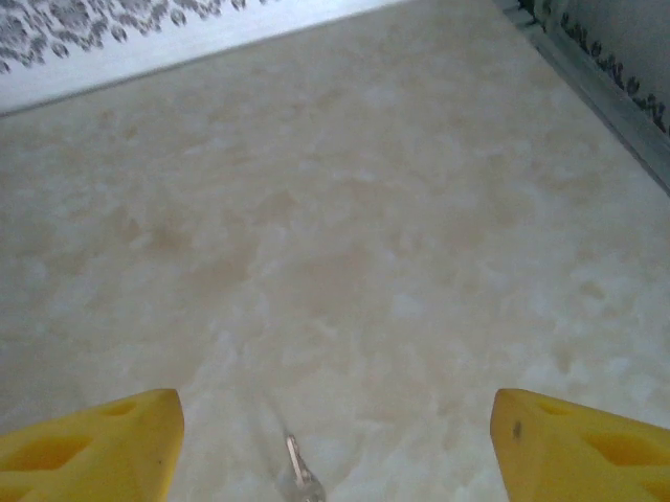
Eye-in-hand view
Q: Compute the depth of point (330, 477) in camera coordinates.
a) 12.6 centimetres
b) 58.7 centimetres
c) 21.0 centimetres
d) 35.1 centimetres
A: c)
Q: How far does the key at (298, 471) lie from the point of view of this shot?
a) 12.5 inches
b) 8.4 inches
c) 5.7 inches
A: b)
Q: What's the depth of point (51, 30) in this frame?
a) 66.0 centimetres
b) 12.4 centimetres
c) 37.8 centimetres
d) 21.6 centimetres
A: c)
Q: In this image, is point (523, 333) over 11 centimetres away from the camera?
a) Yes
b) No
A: a)
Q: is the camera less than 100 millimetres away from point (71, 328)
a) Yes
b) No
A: b)
